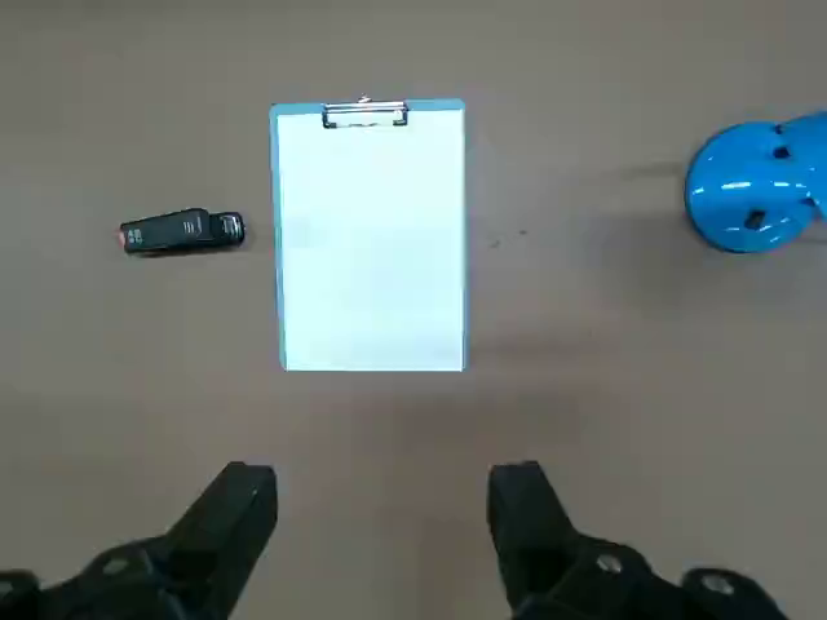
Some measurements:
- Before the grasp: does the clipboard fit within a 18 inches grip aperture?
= Yes.
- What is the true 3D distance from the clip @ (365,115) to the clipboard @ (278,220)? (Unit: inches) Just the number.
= 6.1
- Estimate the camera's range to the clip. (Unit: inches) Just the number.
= 21.9
